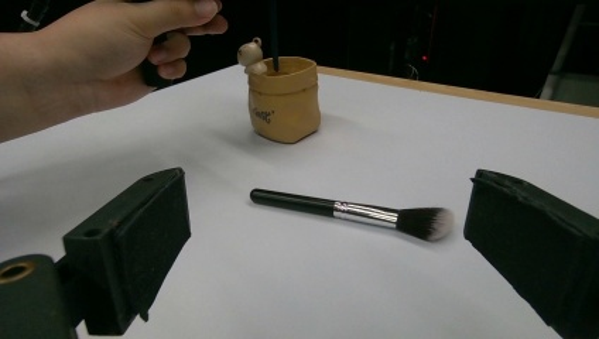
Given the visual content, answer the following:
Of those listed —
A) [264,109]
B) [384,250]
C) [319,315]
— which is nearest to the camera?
[319,315]

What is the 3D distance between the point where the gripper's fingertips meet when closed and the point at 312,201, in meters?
0.125

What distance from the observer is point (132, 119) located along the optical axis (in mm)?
445

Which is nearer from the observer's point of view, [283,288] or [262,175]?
[283,288]

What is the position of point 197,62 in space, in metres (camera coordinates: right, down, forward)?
(-0.418, -0.437, 1.256)

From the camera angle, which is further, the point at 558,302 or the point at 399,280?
the point at 399,280

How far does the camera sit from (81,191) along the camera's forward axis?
0.296 meters

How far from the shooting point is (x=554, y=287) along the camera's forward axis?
0.066 meters

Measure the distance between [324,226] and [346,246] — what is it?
2.5 centimetres

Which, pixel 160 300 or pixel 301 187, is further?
pixel 301 187

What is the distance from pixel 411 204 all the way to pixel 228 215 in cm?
14.5

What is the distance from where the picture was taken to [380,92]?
17.58 inches

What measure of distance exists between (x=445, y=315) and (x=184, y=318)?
0.473 ft

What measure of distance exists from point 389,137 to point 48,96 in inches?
12.02

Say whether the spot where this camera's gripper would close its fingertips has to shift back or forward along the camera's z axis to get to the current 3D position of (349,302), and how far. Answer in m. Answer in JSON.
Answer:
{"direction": "forward", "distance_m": 0.061}

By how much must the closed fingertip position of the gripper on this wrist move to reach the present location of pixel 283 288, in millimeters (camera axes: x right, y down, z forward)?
(-18, 66, 73)

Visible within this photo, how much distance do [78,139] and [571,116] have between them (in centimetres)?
59.3

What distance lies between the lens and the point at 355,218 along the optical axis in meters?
0.222

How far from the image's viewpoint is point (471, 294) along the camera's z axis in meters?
0.170

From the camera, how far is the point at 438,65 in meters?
1.776

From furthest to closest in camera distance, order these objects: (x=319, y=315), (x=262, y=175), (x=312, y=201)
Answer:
(x=262, y=175)
(x=312, y=201)
(x=319, y=315)

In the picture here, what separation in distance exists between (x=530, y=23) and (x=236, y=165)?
1647 mm

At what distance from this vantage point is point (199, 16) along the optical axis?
0.245m

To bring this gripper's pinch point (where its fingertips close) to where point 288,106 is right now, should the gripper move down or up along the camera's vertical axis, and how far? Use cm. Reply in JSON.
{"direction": "up", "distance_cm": 7.1}

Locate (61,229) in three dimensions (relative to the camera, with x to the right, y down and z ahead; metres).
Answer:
(-0.195, 0.050, 0.250)

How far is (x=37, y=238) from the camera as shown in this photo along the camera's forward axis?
0.801 ft

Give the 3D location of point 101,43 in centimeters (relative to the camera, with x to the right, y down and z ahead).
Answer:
(-14.8, -9.4, 22.7)
